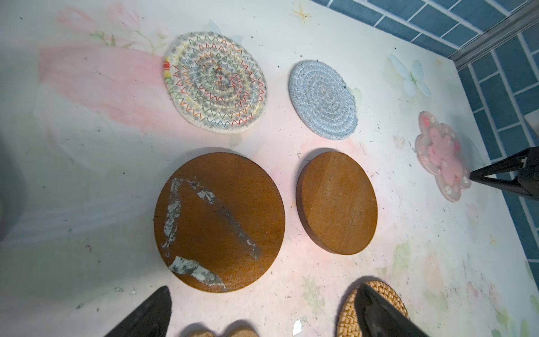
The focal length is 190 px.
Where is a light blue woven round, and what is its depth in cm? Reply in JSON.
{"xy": [322, 100], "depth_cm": 24.8}
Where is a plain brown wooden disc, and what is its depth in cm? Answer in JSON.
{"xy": [219, 208], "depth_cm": 16.0}
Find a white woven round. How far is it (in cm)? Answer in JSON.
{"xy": [214, 76], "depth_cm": 19.1}
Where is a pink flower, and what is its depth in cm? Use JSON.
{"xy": [72, 16], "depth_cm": 15.6}
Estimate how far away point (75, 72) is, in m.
0.148
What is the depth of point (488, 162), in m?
0.419
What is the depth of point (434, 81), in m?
0.403
